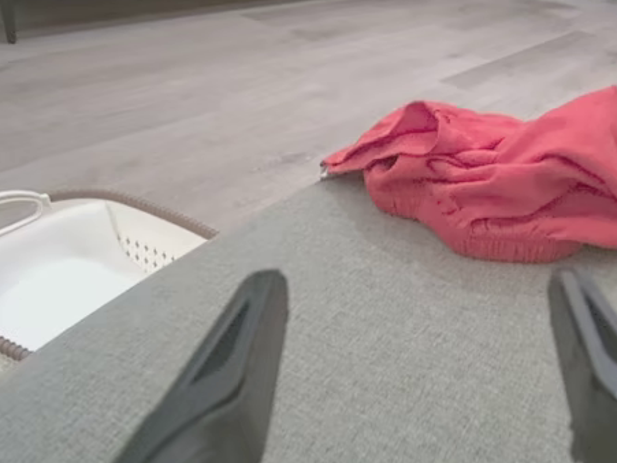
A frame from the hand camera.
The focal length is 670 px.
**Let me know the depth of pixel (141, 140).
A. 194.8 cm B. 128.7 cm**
B

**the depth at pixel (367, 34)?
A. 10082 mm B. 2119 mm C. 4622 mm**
B

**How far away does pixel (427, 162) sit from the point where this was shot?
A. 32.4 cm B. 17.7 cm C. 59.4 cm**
A

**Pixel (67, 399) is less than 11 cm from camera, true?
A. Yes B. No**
B

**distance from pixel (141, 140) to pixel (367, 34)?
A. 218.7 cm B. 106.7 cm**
B

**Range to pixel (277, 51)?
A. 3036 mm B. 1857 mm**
B

